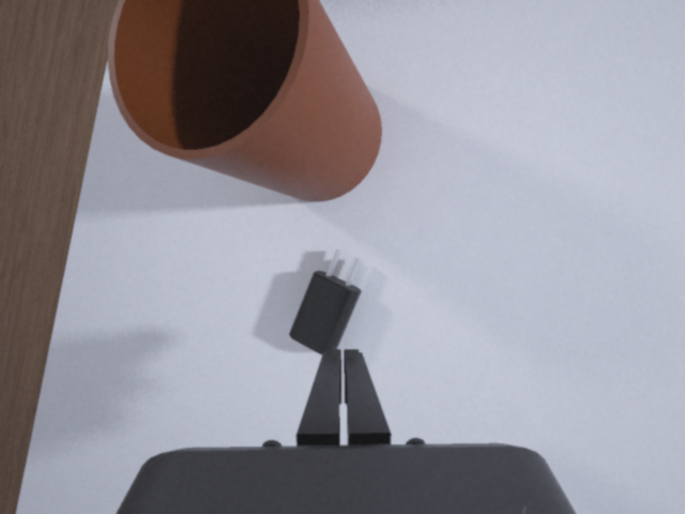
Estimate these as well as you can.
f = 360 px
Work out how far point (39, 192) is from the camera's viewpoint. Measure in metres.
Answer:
That's 1.320m.
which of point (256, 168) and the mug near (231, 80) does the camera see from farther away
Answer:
That's the mug near (231, 80).
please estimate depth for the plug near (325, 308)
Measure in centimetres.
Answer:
20.2cm, roughly.
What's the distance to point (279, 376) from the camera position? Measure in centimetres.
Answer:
Maybe 23.0cm.
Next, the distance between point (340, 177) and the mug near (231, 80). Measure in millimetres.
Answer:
About 75mm apart.
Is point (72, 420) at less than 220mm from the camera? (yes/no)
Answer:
no
